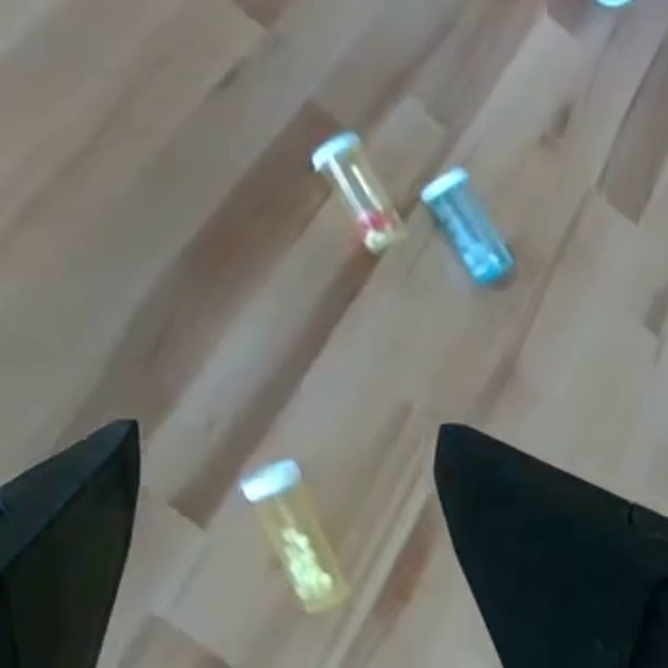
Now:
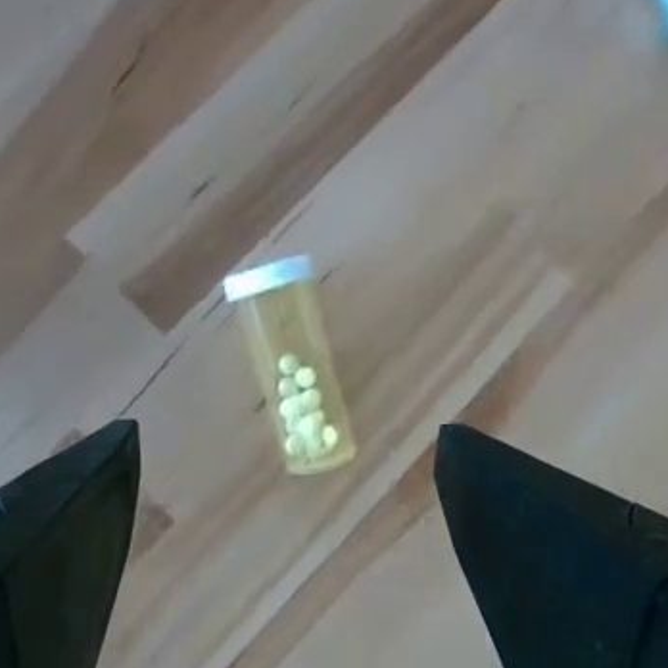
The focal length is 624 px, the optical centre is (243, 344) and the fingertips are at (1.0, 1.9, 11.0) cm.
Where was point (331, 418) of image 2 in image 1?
[324, 568]
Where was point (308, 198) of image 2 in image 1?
[276, 423]
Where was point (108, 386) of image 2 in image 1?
[168, 574]
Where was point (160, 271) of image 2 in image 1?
[193, 486]
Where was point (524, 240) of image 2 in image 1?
[419, 422]
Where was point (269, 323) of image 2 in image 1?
[276, 507]
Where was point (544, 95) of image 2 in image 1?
[410, 328]
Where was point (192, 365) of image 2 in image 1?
[225, 547]
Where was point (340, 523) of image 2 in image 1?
[341, 643]
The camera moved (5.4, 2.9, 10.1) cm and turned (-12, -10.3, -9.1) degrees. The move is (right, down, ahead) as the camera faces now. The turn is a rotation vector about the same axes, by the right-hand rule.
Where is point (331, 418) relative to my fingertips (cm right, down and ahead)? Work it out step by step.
Match in image 1: (324, 568)
Lens distortion: small
Corrected for the turn = (324, 568) rotated by (12, 10.3, 9.1) degrees = (408, 453)
Disparity in x = 408 - 331 = 77 px
Pixels from centre = 408 - 243 = 165 px
Depth = (focal length × move right - pixels from centre × move ahead) / disparity = (624 × 5.4 - 165 × 10.1) / 77 = (3369.6 - 1666.5) / 77 = 1703.1 / 77 = 22.1 cm
Right of the camera = (x - centre x) × depth / focal length = (331 - 243) × 22.1 / 624 = 3.1 cm
Down from the camera = (y - centre y) × depth / focal length = (418 - 344) × 22.1 / 624 = 2.6 cm
From the fingertips = (right, down, depth) - fingertips = (3.1, 2.6, 22.1) - (1.0, 1.9, 11.0) = (2.1, 0.7, 11.1) cm
Between the fingers? no
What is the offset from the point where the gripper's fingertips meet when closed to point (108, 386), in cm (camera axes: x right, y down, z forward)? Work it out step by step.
Match in image 1: (168, 574)
Lens distortion: small
Corrected for the turn = (168, 574) rotated by (12, 10.3, 9.1) degrees = (258, 428)
Disparity in x = 258 - 108 = 150 px
Pixels from centre = 258 - 243 = 15 px
Depth = (focal length × move right - pixels from centre × move ahead) / disparity = (624 × 5.4 - 15 × 10.1) / 150 = (3369.6 - 151.5) / 150 = 3218.1 / 150 = 21.5 cm
Right of the camera = (x - centre x) × depth / focal length = (108 - 243) × 21.5 / 624 = -4.7 cm
Down from the camera = (y - centre y) × depth / focal length = (386 - 344) × 21.5 / 624 = 1.4 cm
From the fingertips = (right, down, depth) - fingertips = (-4.7, 1.4, 21.5) - (1.0, 1.9, 11.0) = (-5.7, -0.5, 10.5) cm
Between the fingers? no
